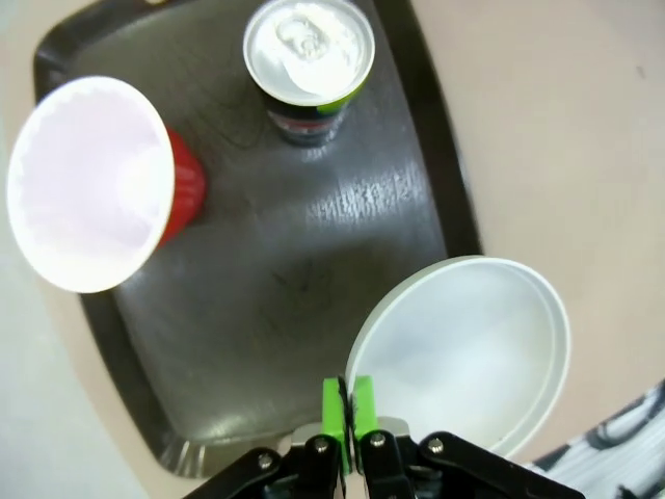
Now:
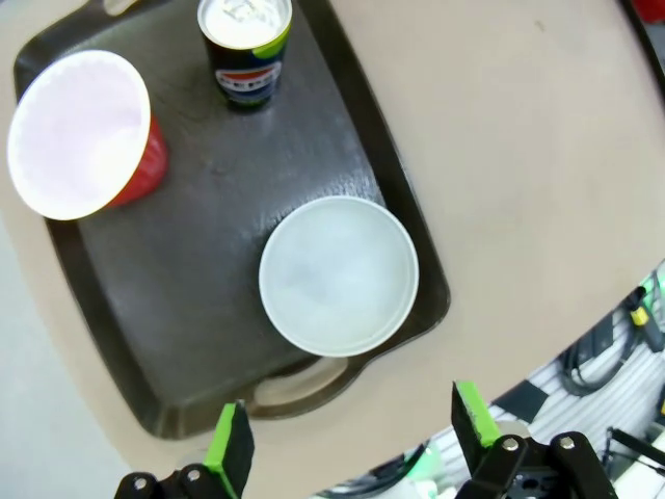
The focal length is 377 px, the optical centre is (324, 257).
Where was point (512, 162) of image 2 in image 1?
[591, 233]
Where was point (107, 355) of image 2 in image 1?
[125, 392]
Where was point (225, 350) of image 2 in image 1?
[251, 401]
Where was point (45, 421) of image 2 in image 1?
[57, 432]
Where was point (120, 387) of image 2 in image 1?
[136, 424]
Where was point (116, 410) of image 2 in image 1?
[131, 437]
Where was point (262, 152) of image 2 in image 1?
[316, 195]
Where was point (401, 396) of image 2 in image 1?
hidden
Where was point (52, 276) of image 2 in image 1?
[71, 299]
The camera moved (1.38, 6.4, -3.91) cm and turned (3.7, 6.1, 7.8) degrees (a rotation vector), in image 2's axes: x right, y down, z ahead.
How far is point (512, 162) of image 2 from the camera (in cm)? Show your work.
Match in image 1: (591, 233)
Lens distortion: too large to triangulate
Estimated depth ≈ 34.6 cm
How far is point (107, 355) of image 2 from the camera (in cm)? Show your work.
Match in image 1: (125, 392)
Lens distortion: too large to triangulate
Estimated depth ≈ 27.0 cm
